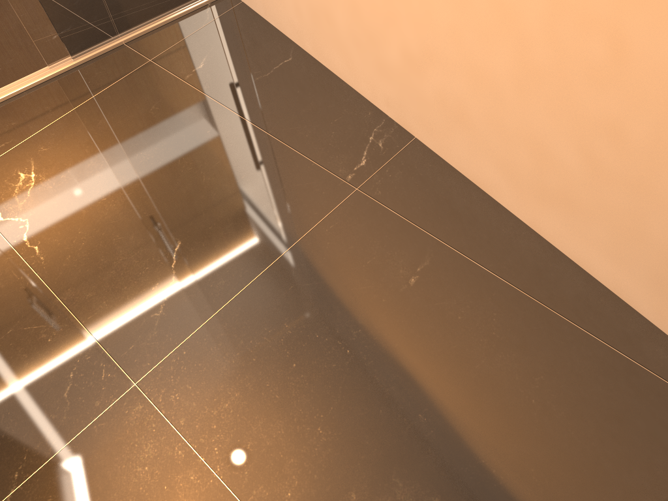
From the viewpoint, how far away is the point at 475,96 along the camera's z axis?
1.79 metres

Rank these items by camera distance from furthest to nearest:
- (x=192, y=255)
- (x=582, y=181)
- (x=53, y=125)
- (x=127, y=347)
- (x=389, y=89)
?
(x=53, y=125), (x=389, y=89), (x=192, y=255), (x=127, y=347), (x=582, y=181)

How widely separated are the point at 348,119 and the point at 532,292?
1.03 metres

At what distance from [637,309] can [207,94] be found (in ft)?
6.18

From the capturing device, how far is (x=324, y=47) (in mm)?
2471

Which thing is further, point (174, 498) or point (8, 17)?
point (8, 17)

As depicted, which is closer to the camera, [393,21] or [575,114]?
[575,114]

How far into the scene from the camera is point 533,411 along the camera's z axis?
1.57 m

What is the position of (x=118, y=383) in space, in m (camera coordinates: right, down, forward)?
(-0.66, 0.41, 1.76)

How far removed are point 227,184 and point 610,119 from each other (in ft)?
4.40

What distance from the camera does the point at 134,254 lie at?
2.06m

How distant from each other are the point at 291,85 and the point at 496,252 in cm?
120

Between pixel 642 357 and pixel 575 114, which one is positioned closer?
pixel 575 114

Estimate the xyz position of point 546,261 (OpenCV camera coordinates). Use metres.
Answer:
(0.68, 0.04, 1.84)

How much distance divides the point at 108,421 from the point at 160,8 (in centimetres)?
208

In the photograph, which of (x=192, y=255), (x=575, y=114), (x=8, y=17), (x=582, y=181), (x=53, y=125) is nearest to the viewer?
(x=575, y=114)

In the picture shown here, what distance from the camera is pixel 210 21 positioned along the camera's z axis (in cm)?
289

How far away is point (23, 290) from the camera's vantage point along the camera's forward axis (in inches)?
79.3

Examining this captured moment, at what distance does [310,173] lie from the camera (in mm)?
2188

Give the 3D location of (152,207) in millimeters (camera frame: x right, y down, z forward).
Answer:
(-682, -164, 2181)

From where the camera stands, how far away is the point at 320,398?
1.66 metres

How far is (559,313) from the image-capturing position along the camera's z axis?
1728mm

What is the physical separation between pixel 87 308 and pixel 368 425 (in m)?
1.02
